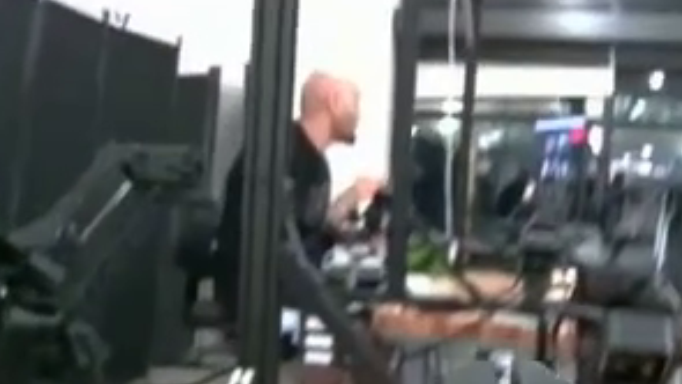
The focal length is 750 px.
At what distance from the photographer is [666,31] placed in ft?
12.235

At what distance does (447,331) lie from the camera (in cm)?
166.4

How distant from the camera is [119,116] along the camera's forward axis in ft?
10.365

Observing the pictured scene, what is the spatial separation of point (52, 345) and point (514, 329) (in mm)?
1062

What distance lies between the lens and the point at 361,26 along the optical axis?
301.0 centimetres

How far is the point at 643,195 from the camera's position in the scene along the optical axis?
0.702 metres

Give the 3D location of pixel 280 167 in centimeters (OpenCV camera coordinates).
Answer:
(-5.5, -2.2, 75.4)

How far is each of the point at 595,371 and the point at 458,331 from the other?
46.41 inches

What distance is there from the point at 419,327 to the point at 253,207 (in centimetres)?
102.1

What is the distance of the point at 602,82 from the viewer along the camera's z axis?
382.0 cm

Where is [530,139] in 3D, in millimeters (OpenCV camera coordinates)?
(1000, -272, 3875)

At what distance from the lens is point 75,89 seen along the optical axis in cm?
294.0

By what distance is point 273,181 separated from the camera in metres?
0.749

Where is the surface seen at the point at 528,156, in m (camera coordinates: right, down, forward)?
(0.989, -0.188, 3.875)

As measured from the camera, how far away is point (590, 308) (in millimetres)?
523
